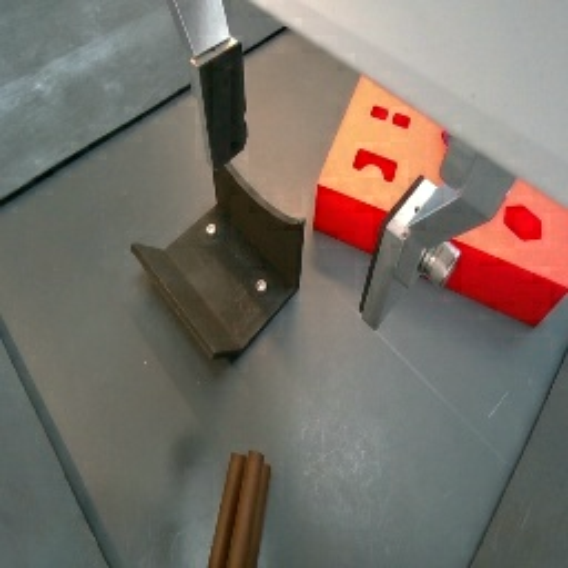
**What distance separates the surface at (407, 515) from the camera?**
10.1 inches.

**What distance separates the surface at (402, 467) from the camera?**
10.7 inches.

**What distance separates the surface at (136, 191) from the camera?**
15.7 inches.

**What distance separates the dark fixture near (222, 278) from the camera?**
13.4 inches.

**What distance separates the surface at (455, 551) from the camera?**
9.7 inches.

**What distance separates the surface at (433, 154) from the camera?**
14.2 inches.

